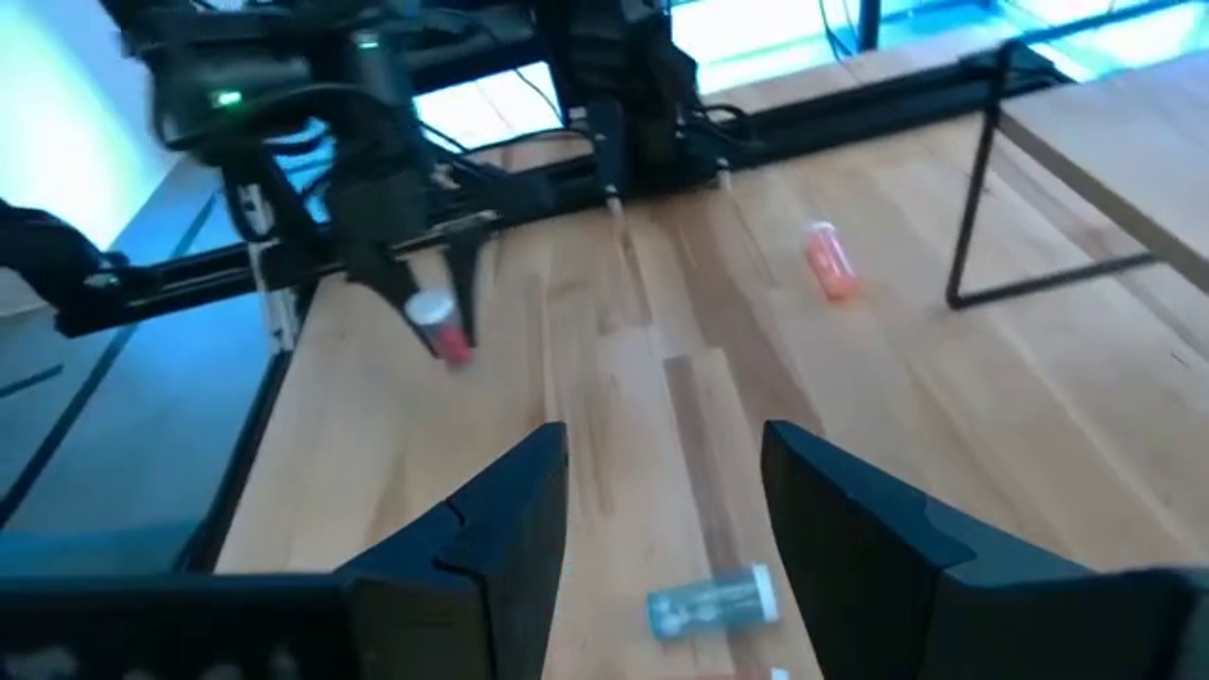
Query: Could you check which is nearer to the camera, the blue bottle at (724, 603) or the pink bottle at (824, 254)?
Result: The blue bottle.
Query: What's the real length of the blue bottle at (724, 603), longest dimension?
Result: 63 mm.
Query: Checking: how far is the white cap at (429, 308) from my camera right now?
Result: 387 mm.
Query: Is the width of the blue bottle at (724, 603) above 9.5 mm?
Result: Yes.
